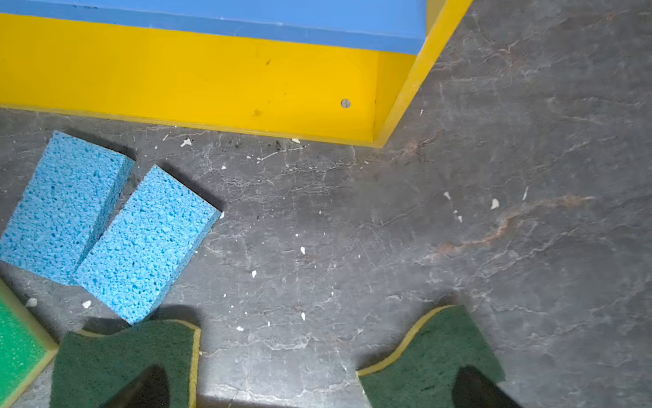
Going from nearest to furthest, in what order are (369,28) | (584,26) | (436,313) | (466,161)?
(369,28)
(436,313)
(466,161)
(584,26)

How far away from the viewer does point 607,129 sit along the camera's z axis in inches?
12.75

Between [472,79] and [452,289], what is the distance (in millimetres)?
209

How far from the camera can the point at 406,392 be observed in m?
0.243

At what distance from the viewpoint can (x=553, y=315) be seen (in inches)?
11.19

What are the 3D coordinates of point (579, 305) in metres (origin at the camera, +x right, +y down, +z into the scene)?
(0.238, 0.090, 0.287)

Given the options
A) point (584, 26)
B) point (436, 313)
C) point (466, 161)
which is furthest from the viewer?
point (584, 26)

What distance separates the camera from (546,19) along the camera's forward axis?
0.347m

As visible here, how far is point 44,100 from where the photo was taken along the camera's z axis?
0.941 ft

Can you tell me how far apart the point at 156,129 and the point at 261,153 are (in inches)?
4.40

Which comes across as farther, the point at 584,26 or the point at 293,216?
the point at 584,26

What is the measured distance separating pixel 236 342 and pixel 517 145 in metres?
0.333

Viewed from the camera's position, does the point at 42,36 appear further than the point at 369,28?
Yes

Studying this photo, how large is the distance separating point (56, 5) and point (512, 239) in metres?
0.384

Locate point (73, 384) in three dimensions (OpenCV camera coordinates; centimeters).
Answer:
(-20.5, 13.8, 22.8)

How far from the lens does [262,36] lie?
171mm

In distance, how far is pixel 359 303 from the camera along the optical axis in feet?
0.908

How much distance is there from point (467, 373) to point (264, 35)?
0.179 meters

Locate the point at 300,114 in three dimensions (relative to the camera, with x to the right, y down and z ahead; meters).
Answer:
(-0.027, -0.083, 0.297)

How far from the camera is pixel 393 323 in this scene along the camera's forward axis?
0.275 m

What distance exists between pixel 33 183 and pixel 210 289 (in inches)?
7.56

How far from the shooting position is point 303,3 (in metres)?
0.168

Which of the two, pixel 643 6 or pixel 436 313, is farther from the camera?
pixel 643 6
